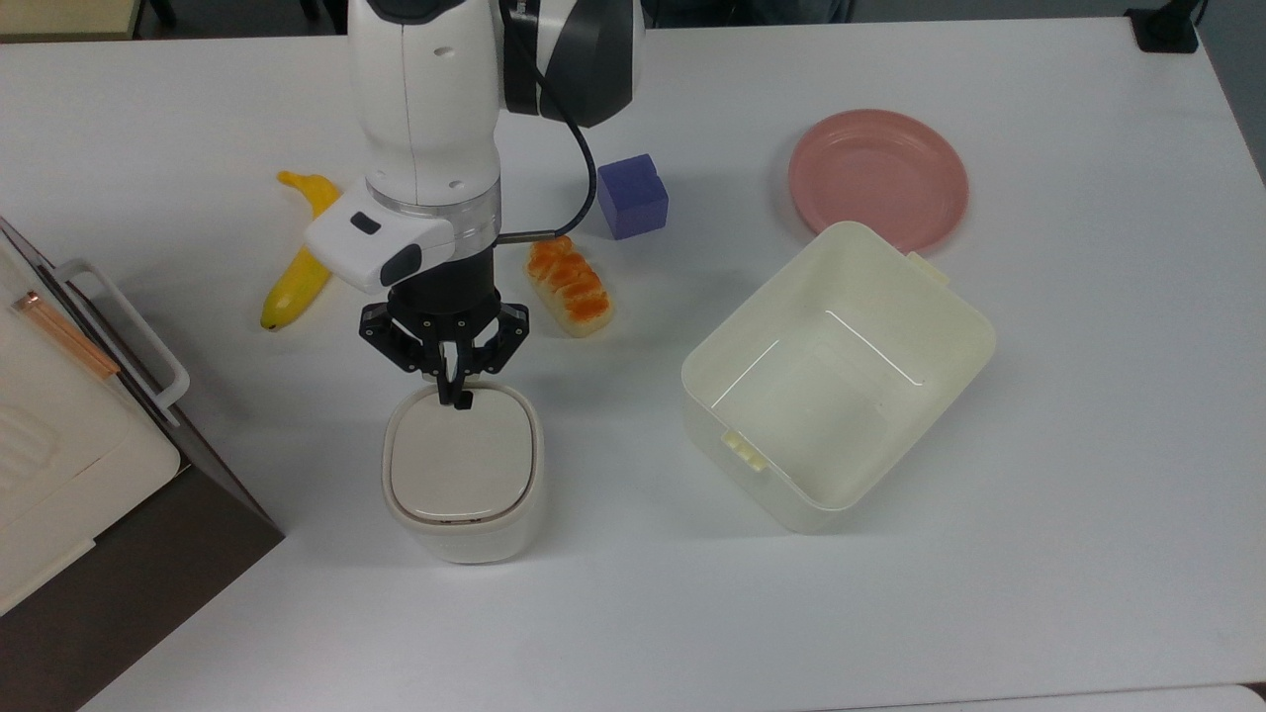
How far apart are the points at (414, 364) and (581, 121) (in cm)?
23.6
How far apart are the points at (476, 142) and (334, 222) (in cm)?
10.8
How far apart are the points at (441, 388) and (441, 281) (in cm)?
14.3
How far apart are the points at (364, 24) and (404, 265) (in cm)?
14.8
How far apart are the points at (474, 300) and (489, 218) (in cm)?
7.1
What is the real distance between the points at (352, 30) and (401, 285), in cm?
18.7
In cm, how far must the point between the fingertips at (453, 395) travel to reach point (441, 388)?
2.5
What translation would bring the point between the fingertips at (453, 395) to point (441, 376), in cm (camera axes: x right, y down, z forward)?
-0.3, -1.7, -3.4
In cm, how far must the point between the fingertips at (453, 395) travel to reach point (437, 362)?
5.5
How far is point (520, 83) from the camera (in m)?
0.581
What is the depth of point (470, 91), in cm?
51.3
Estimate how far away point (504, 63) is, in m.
0.573
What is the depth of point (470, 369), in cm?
71.2
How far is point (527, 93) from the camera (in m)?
0.589
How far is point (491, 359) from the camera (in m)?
0.707
